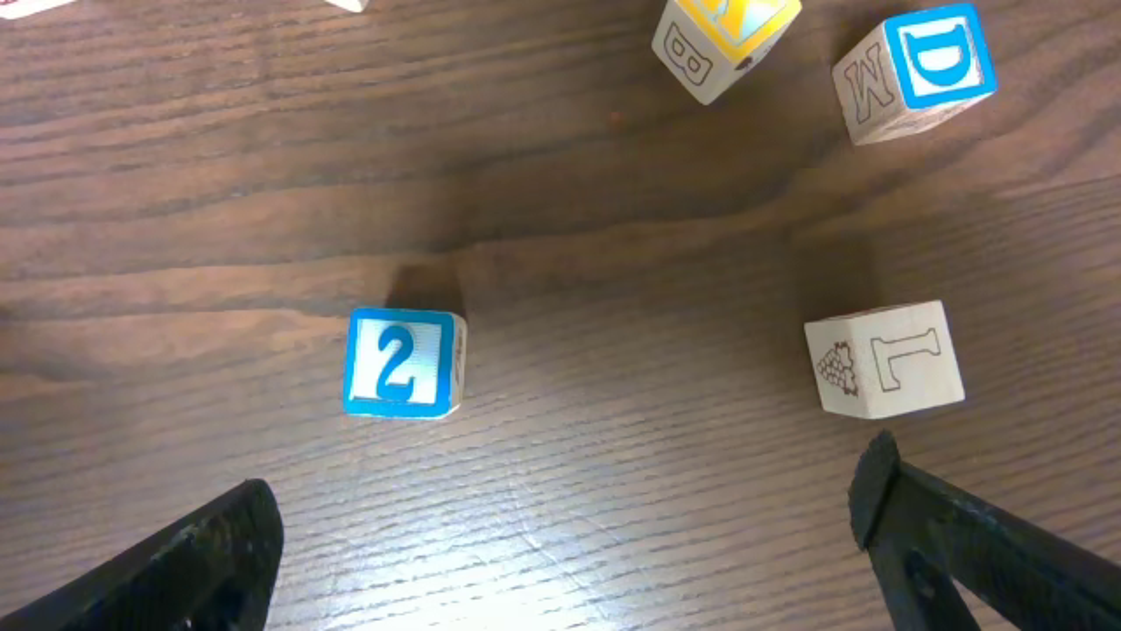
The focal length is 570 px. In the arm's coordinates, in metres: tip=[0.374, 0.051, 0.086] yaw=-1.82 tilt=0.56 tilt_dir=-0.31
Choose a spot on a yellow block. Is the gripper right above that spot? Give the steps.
Yellow block: at (727, 34)
Where the gripper would land: (543, 456)
Error right in the picture ~ 0.054 m
Error up in the picture ~ 0.129 m
Picture right, in the arm's axes = (cos(yaw), sin(yaw)) = (cos(-1.82), sin(-1.82)) = (-0.247, -0.969)
Picture up, in the arm's axes = (-sin(yaw), cos(yaw)) = (0.969, -0.247)
Move = error right * picture right + error up * picture up = 0.054 * (-0.247, -0.969) + 0.129 * (0.969, -0.247) = (0.112, -0.084) m
New position = tip + move = (0.374, 0.051) + (0.112, -0.084) = (0.486, -0.033) m
Length of the move = sqrt(0.112**2 + (-0.084)**2) = 0.140 m
Lined up (within 0.02 m)? 0.140 >= 0.02, so no
